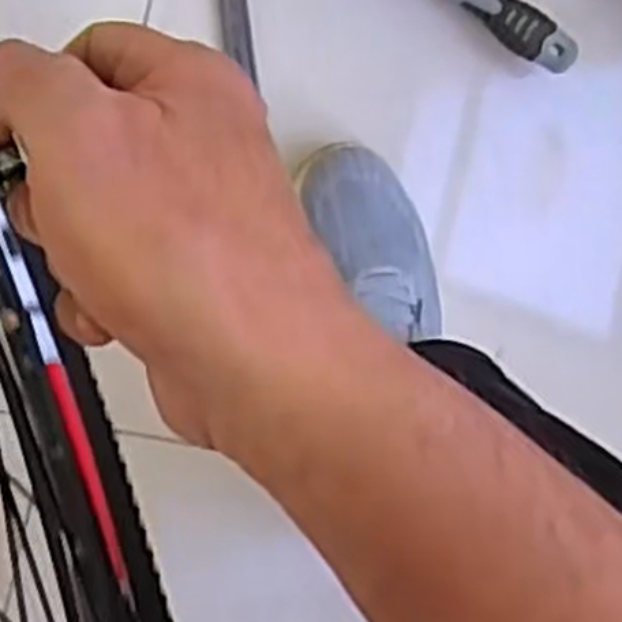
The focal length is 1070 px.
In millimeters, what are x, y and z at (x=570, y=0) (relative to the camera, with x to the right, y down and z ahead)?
(200, -238, 798)

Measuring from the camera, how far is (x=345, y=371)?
0.241 meters

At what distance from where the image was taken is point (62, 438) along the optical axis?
0.493 meters

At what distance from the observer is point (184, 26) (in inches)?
28.34

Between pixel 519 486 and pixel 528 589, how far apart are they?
0.021 metres

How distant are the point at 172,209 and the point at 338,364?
0.052 metres

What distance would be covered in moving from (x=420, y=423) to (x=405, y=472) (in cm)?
1.1

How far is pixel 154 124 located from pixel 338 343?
0.221 feet

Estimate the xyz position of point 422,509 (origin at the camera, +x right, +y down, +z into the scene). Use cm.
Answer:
(2.4, 4.3, 24.3)

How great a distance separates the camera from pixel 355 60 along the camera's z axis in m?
0.756

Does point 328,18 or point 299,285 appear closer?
point 299,285

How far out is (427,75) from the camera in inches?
29.84

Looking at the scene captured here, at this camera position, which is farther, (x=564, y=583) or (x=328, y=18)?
(x=328, y=18)

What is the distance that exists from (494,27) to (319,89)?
13.3 cm

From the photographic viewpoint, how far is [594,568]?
0.792 ft

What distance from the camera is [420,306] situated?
72.8cm

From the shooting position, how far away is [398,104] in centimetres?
76.6

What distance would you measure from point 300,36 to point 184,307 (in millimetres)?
538

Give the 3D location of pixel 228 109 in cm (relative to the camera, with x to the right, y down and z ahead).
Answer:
(-2.1, -5.1, 26.8)

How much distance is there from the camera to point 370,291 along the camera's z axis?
714 mm
